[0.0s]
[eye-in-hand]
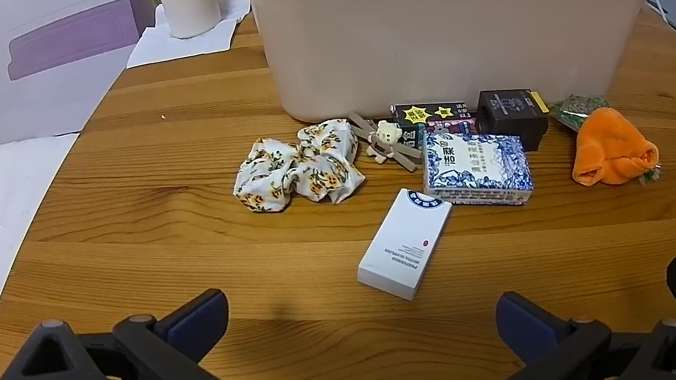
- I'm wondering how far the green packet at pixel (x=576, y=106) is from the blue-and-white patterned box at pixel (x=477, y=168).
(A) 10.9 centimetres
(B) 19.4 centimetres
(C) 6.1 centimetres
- (A)
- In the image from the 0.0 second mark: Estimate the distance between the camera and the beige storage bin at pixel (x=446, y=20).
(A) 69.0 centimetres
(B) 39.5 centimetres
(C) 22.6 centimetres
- (C)
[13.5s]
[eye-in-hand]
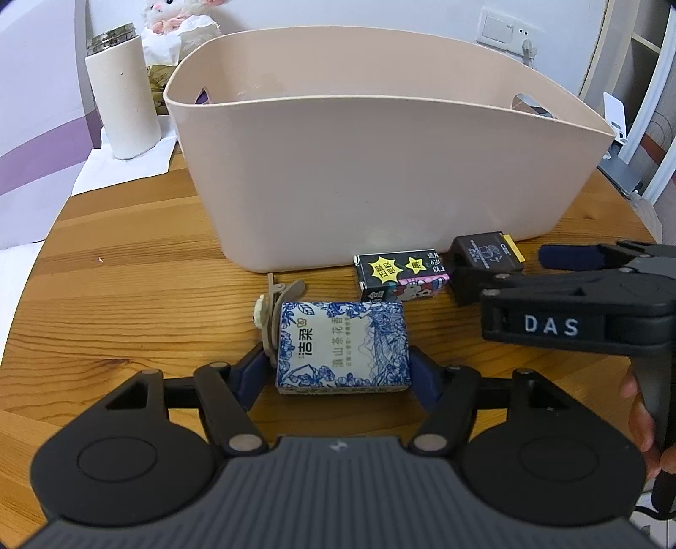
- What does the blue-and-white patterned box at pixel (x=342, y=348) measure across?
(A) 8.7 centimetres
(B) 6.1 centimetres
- (B)
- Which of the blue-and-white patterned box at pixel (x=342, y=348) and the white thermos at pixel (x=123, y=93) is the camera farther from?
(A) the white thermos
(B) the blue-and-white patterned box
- (A)
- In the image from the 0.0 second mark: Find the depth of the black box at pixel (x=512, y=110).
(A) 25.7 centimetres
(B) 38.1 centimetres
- (A)
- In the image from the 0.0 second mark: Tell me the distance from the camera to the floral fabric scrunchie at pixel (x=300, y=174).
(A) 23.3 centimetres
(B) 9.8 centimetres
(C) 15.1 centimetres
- (A)
